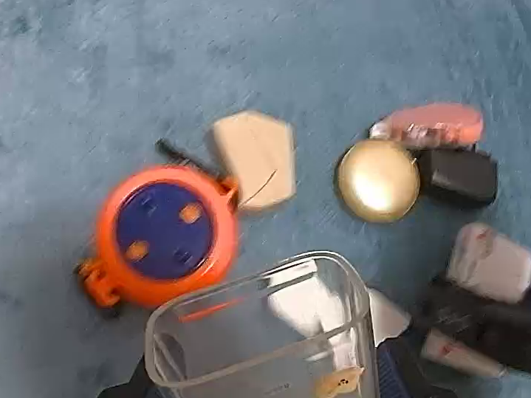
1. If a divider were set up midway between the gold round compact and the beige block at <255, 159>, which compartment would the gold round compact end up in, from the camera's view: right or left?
Right.
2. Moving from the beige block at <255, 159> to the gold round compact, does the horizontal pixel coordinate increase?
Yes.
